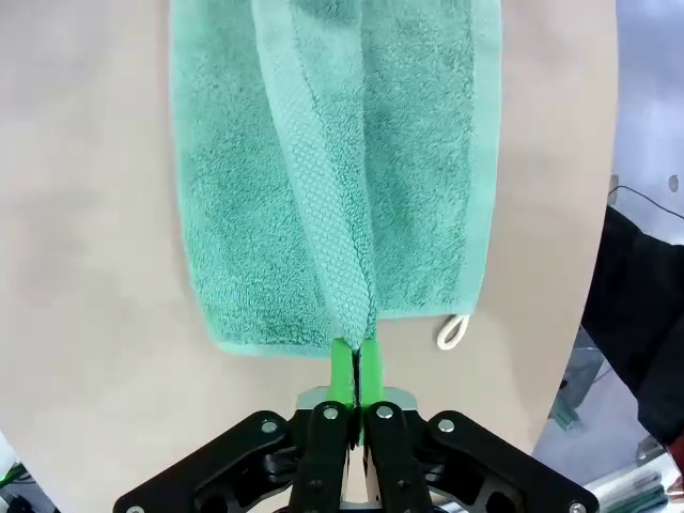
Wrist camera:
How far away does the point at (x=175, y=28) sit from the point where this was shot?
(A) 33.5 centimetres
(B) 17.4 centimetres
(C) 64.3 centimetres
(B) 17.4 centimetres
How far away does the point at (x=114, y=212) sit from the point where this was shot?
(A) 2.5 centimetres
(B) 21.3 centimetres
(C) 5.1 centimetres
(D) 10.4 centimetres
(B) 21.3 centimetres
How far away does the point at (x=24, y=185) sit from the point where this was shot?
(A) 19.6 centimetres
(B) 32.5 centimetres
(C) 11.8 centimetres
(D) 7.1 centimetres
(A) 19.6 centimetres
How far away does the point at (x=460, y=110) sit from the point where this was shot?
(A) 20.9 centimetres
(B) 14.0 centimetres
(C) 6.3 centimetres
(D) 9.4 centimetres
(A) 20.9 centimetres
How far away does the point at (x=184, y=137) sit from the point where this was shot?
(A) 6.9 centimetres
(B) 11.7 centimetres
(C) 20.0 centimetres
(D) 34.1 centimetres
(C) 20.0 centimetres
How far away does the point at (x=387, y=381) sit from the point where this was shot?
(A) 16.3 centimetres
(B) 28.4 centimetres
(B) 28.4 centimetres
